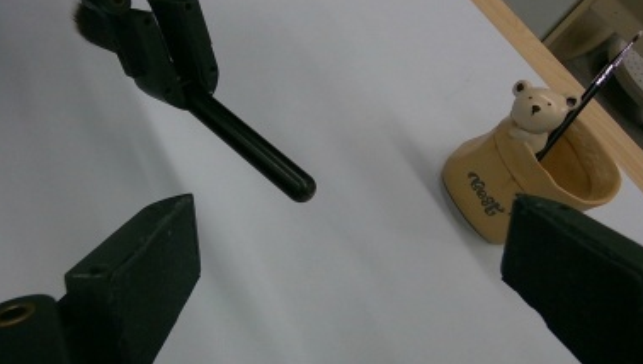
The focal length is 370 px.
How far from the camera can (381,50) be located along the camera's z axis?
34.8 centimetres

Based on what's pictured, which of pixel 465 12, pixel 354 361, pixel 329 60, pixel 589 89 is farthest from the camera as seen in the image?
pixel 465 12

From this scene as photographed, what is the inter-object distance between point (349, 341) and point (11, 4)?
322mm

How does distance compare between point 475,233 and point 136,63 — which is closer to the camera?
point 136,63

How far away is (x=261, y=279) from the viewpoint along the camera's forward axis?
0.216 meters

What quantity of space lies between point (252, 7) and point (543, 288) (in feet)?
1.047

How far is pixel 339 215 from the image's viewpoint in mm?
251

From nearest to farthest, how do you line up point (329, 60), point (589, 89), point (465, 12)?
point (589, 89)
point (329, 60)
point (465, 12)

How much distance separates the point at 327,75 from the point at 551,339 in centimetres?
25.7

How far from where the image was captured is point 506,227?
0.824 ft

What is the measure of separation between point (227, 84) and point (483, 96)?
24.1cm

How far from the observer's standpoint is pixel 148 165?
0.753 ft

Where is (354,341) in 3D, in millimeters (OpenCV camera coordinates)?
(19, 93, 214)

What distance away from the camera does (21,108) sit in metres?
0.224

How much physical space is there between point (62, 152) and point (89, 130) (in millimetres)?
21

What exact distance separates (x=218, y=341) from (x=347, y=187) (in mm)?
130

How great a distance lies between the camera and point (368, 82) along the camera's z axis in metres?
0.322

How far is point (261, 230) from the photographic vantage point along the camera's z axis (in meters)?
0.230

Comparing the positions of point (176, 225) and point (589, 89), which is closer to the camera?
point (176, 225)

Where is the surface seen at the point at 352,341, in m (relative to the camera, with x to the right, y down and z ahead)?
(0.018, 0.093, 0.214)

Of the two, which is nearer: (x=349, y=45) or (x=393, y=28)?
(x=349, y=45)

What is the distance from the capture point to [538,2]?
4.257 feet

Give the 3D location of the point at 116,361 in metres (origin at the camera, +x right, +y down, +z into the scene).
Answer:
(-0.036, 0.031, 0.063)
